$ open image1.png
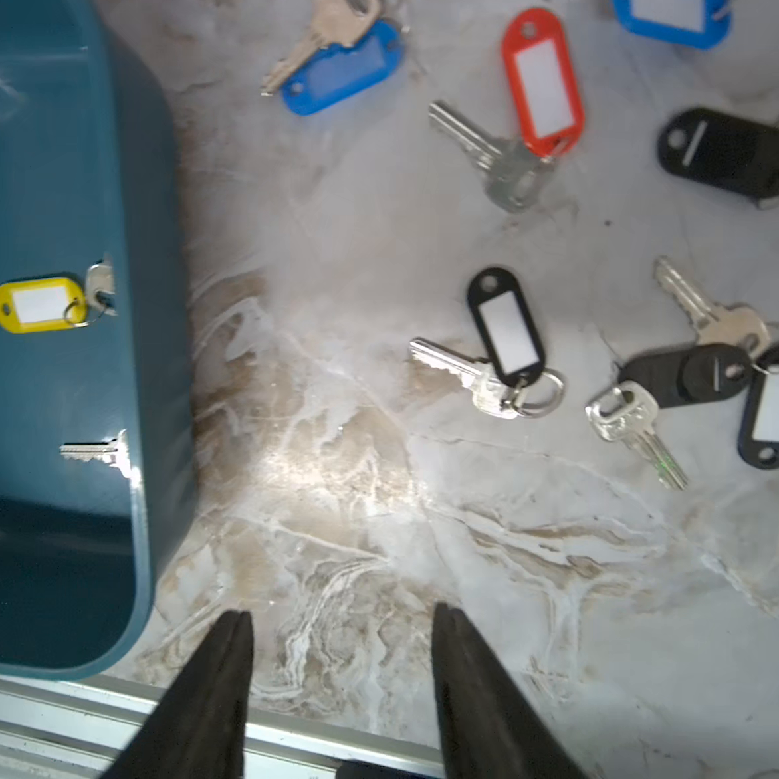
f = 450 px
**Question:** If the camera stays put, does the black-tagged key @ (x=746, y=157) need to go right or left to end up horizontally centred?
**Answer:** left

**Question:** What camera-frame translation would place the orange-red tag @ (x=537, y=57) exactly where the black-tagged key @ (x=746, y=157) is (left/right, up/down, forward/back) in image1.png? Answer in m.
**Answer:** right: 0.073 metres, down: 0.036 metres, back: 0.004 metres

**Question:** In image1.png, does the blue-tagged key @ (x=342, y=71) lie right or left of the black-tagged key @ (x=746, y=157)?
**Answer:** left

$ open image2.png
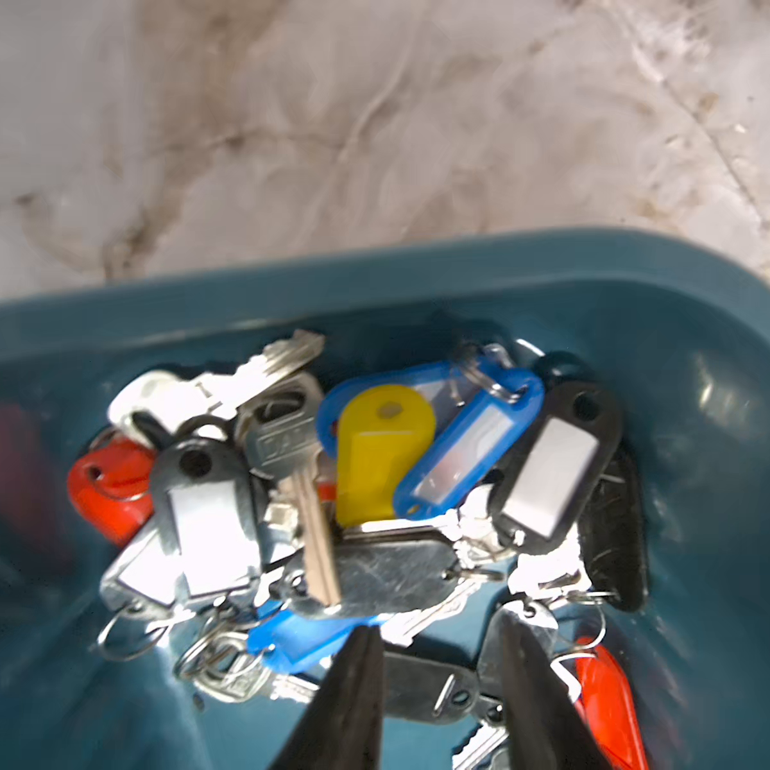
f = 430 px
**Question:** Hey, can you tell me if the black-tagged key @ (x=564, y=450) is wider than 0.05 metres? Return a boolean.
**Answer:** false

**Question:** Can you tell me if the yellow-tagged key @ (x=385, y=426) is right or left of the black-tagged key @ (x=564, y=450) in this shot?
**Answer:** left

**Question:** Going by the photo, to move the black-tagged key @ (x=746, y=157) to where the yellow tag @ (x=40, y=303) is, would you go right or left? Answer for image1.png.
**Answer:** left

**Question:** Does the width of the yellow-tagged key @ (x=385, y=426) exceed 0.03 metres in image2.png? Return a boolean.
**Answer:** false

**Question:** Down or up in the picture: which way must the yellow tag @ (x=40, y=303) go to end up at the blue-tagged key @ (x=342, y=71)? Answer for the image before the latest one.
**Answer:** up

